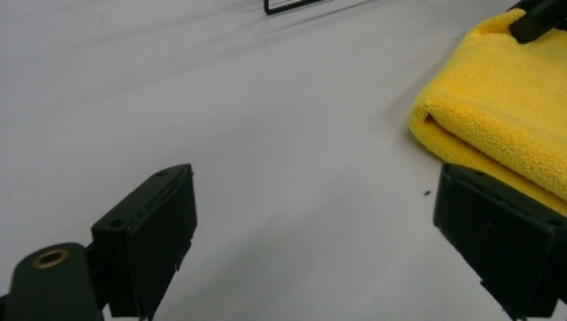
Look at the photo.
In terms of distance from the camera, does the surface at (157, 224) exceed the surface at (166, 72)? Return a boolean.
false
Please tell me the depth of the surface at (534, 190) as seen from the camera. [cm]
~15cm
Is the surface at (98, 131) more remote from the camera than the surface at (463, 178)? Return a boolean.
true
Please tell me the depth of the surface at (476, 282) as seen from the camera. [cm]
~13cm
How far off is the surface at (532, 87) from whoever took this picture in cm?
~20cm
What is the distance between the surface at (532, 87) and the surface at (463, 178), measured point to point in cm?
~17cm
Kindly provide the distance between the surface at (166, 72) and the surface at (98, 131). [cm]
~6cm
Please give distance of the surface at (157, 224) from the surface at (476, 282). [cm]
~14cm
